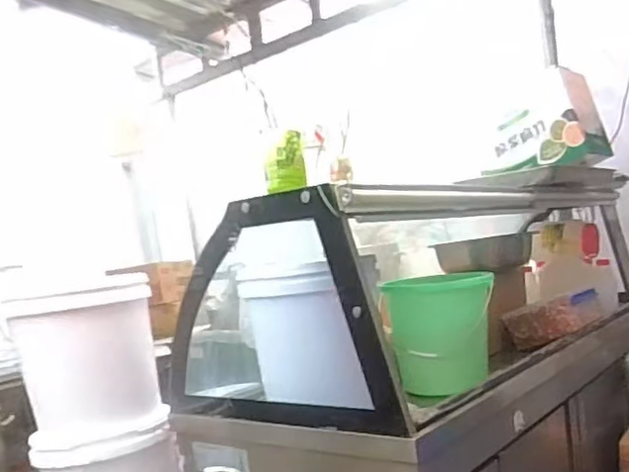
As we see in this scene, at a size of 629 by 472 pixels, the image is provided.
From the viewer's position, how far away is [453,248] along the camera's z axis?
2267 millimetres

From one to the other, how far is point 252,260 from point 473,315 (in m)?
1.302

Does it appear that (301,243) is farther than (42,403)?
Yes

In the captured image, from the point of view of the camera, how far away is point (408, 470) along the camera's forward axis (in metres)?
1.189

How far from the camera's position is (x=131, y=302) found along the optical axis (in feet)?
5.743

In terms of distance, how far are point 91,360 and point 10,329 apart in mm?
205

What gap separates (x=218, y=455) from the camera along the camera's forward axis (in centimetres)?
161.6

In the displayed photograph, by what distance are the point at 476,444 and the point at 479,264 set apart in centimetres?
97.8

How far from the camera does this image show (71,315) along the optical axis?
67.57 inches

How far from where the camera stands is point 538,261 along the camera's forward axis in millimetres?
2731

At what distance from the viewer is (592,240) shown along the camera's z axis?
253.4 cm

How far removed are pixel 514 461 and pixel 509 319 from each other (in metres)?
0.555

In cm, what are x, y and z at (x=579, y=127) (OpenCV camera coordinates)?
(107.7, -44.2, 240.8)

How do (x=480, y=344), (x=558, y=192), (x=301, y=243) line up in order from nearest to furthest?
(x=480, y=344) < (x=558, y=192) < (x=301, y=243)

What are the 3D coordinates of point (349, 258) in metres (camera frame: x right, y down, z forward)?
(0.073, 0.049, 1.217)

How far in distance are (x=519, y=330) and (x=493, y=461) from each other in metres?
0.730

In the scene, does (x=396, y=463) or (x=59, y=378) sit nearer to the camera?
(x=396, y=463)

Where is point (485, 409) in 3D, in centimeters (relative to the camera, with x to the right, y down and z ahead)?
(39.8, 40.4, 134.1)

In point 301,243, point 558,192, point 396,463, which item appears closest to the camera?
point 396,463

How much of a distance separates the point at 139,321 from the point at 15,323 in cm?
28.6

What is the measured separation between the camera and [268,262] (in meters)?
2.598

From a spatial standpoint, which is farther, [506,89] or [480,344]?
[506,89]

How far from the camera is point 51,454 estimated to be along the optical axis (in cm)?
166.4
